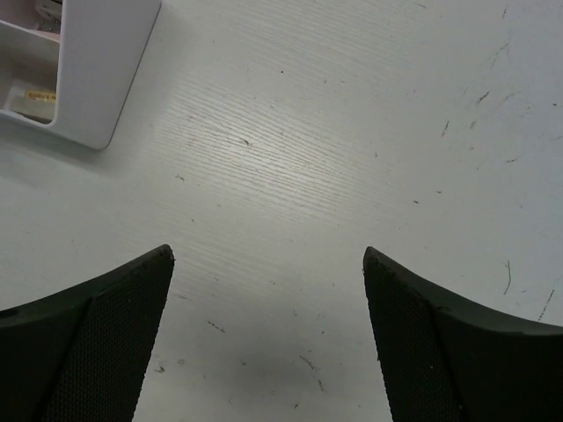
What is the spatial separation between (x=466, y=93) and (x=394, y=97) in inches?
2.52

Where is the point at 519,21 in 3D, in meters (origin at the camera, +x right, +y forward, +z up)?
(0.209, 0.300, 0.171)

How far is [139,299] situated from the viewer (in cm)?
11.5

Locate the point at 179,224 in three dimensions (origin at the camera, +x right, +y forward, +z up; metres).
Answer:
(-0.084, 0.284, -0.007)

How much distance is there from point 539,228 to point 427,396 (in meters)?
0.282

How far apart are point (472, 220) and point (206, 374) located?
258mm

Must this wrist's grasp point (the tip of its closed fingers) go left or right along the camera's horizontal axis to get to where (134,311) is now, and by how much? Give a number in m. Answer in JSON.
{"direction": "left", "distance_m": 0.042}

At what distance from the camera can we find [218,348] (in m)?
0.281

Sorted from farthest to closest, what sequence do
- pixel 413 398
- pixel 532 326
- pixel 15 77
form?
pixel 15 77, pixel 413 398, pixel 532 326

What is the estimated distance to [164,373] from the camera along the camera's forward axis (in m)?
0.279

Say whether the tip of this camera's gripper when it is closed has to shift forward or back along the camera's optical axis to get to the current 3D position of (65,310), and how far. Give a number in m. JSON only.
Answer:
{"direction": "back", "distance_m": 0.070}

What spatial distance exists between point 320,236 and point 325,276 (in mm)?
33

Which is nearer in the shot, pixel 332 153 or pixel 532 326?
pixel 532 326

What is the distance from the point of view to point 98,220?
0.924ft

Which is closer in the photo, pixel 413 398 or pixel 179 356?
pixel 413 398

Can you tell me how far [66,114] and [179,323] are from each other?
17.4 centimetres

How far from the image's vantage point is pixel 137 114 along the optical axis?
0.940 ft

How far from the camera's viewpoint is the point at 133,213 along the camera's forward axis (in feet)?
0.928

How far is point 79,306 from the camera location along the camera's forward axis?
0.083 meters

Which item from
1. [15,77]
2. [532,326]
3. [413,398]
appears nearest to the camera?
[532,326]

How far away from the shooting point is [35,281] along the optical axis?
0.278 m

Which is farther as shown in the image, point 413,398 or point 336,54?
point 336,54

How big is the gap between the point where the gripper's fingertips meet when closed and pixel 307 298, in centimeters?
14.8

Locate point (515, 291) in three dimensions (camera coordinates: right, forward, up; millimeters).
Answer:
(200, 291, -64)

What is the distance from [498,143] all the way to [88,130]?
1.090 feet

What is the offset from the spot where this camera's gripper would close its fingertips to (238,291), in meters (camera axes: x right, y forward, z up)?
(-0.029, 0.134, -0.045)

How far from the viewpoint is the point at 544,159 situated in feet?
0.972
